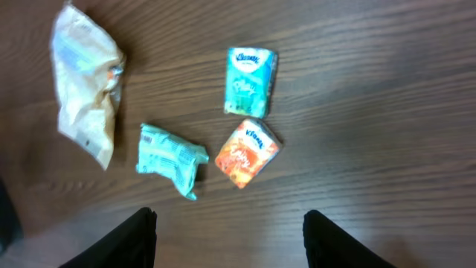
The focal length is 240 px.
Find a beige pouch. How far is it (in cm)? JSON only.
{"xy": [86, 55], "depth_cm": 30.7}
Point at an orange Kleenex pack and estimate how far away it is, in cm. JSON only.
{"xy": [250, 149], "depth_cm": 28.5}
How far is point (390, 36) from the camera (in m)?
0.234
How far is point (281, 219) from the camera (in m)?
0.318
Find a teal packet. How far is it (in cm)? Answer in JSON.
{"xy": [251, 62], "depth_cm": 26.3}
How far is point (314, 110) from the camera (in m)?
0.274
